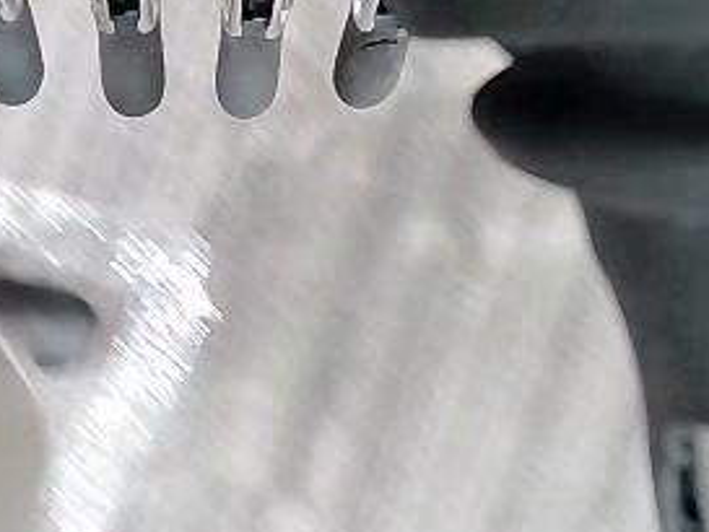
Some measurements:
What's the straight distance from the spot at (409, 395) over to the spot at (533, 312)?
(A) 8.0 inches
(B) 4.7 inches
(B)

How much farther from the camera is the spot at (559, 463) than the spot at (120, 273)?
(A) 7.4 inches
(B) 4.8 inches
(B)

Next, the distance between the spot at (146, 434) and the spot at (120, 273).
(A) 4.7 inches
(B) 9.0 inches
(A)

Work out how far the spot at (533, 312) is from the camera's viewpoint.
(A) 25.6 inches
(B) 86.7 inches
(C) 57.8 inches
(D) 38.5 inches
(A)

Compute the norm of the vector from the spot at (559, 463) to the spot at (414, 491).
(A) 3.3 inches
(B) 4.8 inches
(C) 7.0 inches
(B)

From where this photo was taken, how far away is the spot at (409, 395)?
(A) 37.2 inches
(B) 24.6 inches
(C) 16.2 inches
(B)

From the camera, how far is the spot at (84, 455)?
(A) 14.9 inches
(B) 45.6 inches
(C) 21.6 inches
(D) 31.4 inches
(C)

What's the range from the camera to the spot at (146, 434)?
(A) 15.0 inches
(B) 48.5 inches
(C) 22.1 inches
(D) 32.8 inches
(C)

